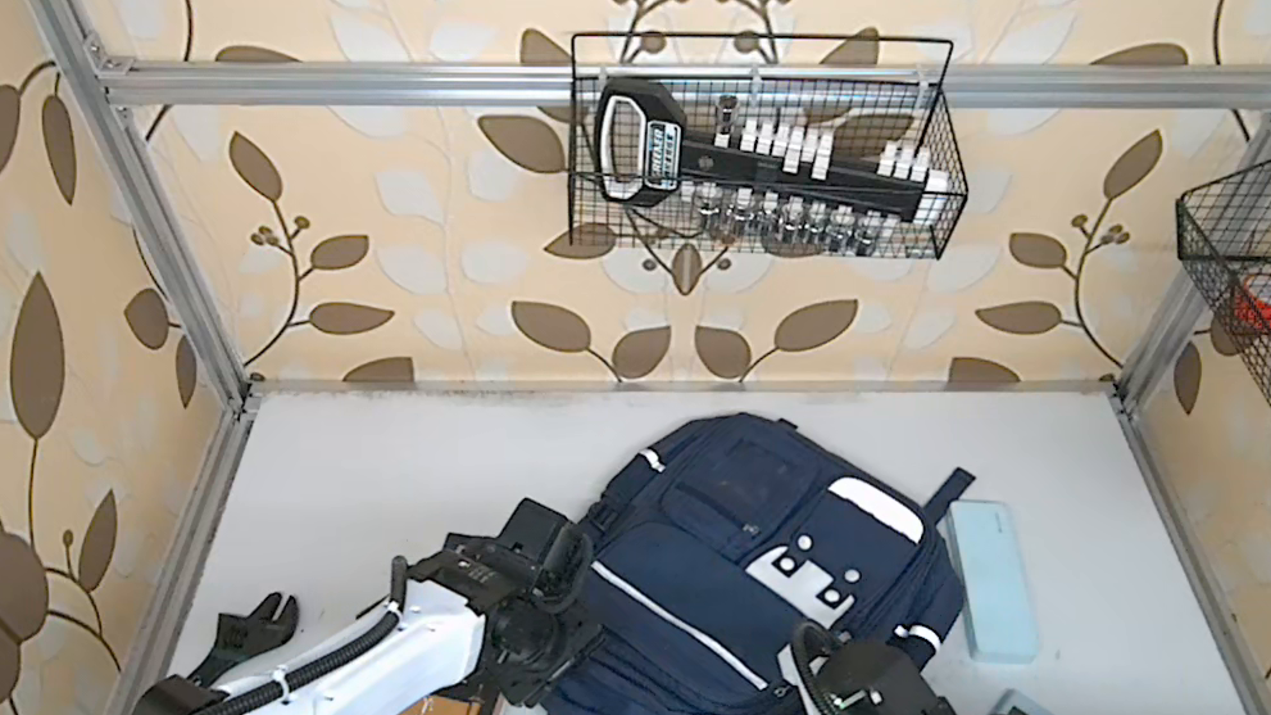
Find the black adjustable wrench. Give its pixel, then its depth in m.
(269, 625), 0.999 m
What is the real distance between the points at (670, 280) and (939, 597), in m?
0.482
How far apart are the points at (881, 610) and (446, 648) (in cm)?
52.7
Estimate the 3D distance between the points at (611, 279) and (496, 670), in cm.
52.9
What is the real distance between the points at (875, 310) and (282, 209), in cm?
71.5
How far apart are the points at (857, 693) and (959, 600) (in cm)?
37.4
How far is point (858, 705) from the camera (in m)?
0.661
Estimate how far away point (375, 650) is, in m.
0.552
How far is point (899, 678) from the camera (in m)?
0.667
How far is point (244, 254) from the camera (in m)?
1.119
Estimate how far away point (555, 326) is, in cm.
119.6
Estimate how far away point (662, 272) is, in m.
1.134
